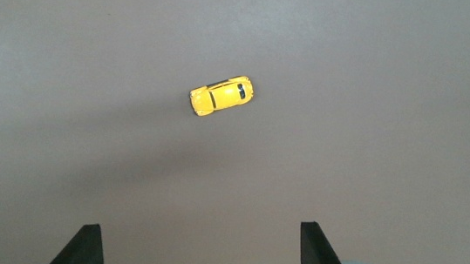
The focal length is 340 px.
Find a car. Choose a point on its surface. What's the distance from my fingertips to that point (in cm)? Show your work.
Where the fingertips would meet: at (203, 227), depth ~ 16.4 cm
Car: at (221, 95), depth ~ 56.1 cm
Forward = object depth - fingertip depth = 56.1 - 16.4 = 39.7 cm
Right of the fingertips ~ 0.4 cm
Down from the fingertips ~ -7.6 cm
Total distance = sqrt(forward**2 + right**2 + down**2) = sqrt(39.7**2 + 0.4**2 + (-7.6)**2) = 40.4 cm
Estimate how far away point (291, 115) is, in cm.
59.9
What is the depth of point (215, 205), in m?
0.62
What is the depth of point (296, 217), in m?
0.62
